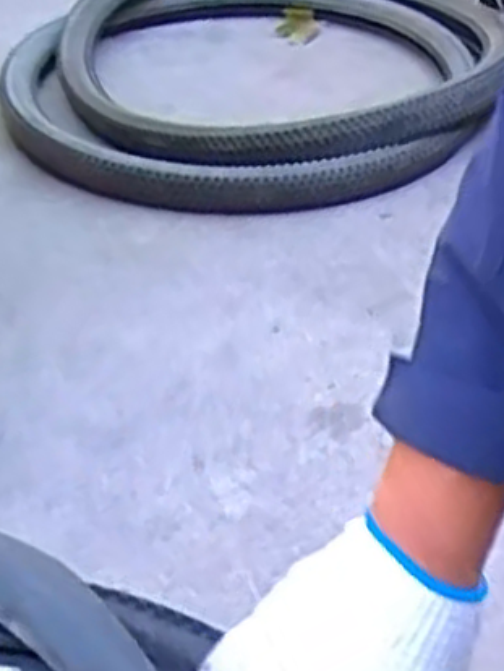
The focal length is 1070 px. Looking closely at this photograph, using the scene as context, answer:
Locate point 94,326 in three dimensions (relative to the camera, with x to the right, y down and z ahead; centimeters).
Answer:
(-14.8, -1.0, 103.1)

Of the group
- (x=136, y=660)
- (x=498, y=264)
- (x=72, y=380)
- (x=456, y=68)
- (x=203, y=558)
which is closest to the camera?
(x=498, y=264)

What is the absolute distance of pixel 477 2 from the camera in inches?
58.99

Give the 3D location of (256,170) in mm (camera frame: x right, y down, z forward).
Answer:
(5, -183, 1188)

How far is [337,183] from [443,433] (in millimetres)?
725

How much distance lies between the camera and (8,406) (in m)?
0.955

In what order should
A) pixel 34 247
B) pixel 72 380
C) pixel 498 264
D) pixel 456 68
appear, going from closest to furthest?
pixel 498 264 → pixel 72 380 → pixel 34 247 → pixel 456 68

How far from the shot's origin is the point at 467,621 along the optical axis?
52.4cm

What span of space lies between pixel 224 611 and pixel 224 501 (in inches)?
4.18

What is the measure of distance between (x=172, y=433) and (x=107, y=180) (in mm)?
384

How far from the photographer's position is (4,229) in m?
1.173

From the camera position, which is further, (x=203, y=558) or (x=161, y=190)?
(x=161, y=190)

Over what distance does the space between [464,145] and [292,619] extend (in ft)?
2.691

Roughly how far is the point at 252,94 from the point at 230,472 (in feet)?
2.221

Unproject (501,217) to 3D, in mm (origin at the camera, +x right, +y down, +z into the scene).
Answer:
(109, -51, 460)

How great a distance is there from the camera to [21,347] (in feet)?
3.330

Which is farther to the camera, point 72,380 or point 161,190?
point 161,190

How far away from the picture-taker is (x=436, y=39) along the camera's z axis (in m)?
1.442

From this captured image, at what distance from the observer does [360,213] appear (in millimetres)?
1180

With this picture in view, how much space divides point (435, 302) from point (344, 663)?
0.175 meters

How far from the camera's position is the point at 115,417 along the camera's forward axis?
946 mm

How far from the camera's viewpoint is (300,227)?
3.815 ft
